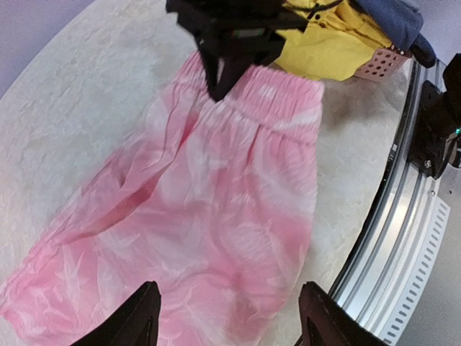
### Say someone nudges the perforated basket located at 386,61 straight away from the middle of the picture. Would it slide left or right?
right

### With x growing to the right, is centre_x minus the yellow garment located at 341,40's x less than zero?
yes

